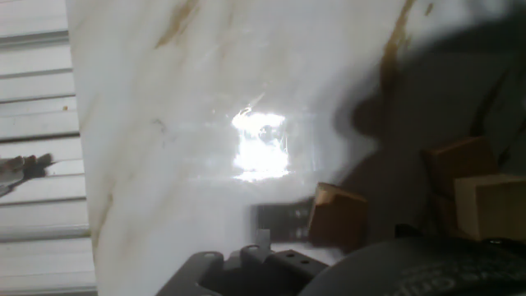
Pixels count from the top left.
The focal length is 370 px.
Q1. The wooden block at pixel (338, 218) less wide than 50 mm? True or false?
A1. True.

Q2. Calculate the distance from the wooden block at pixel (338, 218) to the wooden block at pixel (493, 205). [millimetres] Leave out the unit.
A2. 82

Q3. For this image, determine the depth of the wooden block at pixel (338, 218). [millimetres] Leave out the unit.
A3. 225

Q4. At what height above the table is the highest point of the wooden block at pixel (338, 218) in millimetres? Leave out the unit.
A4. 30

